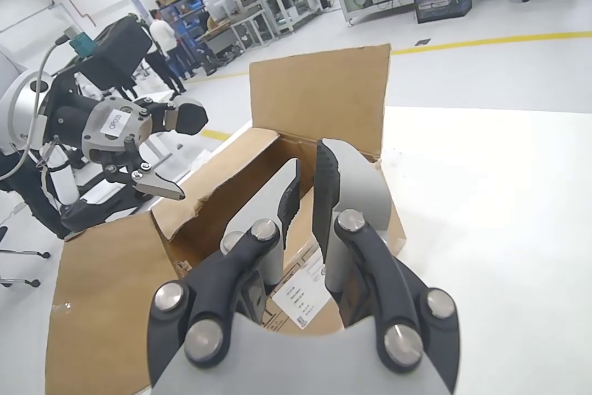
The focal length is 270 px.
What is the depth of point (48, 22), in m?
4.709
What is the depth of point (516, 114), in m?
0.458
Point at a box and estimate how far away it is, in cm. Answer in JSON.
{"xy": [299, 104], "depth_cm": 38.2}
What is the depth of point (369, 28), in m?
3.123
